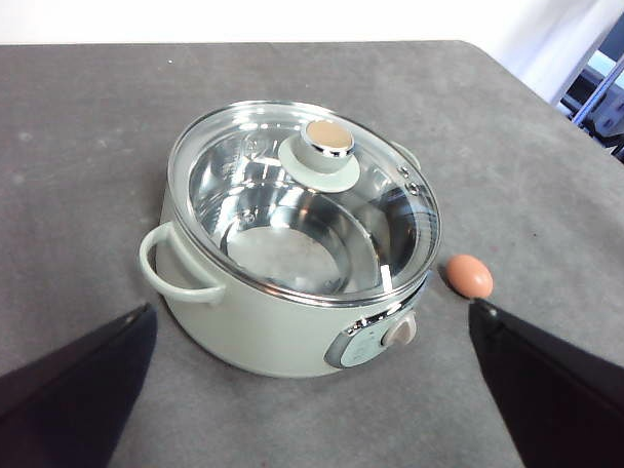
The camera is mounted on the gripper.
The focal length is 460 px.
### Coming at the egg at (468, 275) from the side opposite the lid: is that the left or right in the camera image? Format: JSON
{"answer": "right"}

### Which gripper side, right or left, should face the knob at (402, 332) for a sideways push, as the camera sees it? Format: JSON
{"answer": "right"}

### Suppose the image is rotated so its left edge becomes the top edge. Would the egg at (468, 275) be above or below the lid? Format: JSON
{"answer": "below"}

